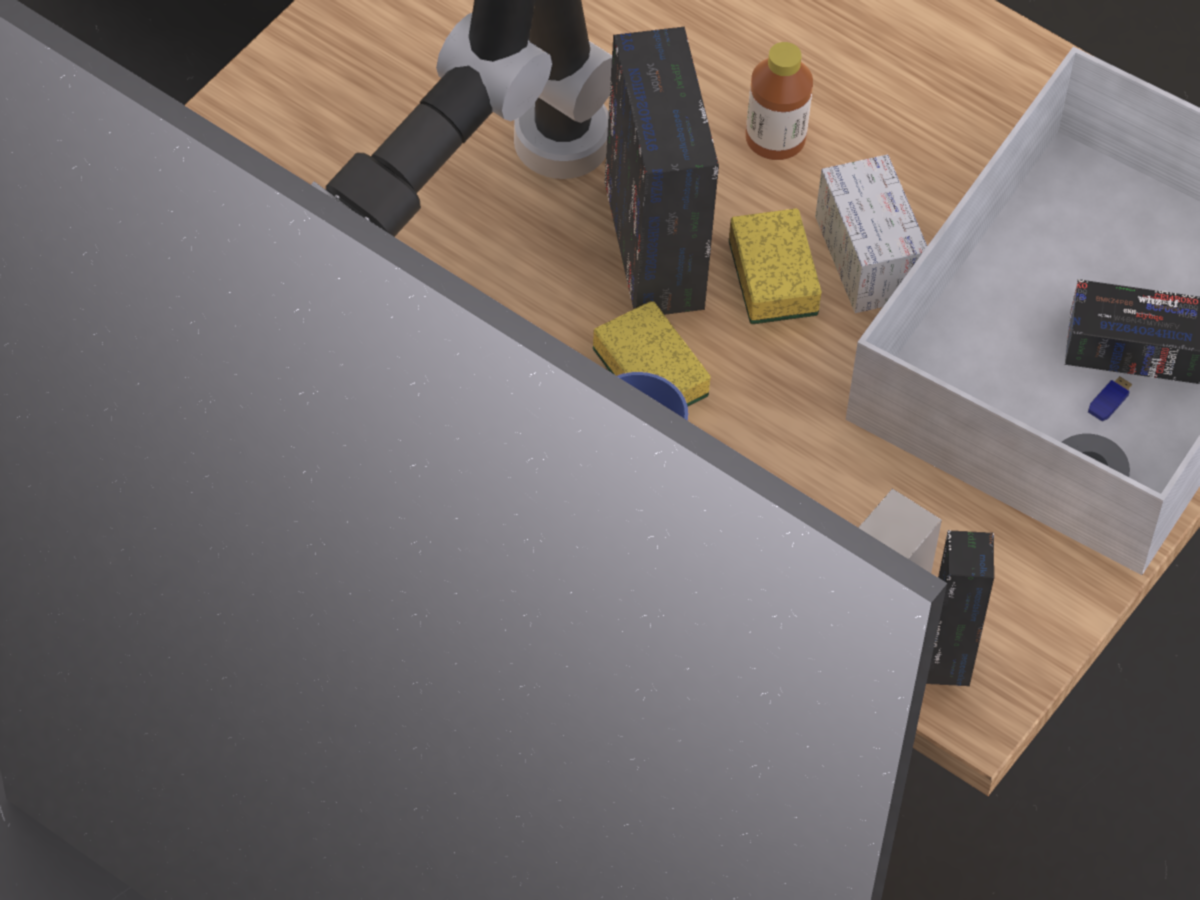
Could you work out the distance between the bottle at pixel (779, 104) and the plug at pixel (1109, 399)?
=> about 41 cm
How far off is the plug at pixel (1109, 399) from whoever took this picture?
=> about 345 cm
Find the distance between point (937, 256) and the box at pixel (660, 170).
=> about 28 cm
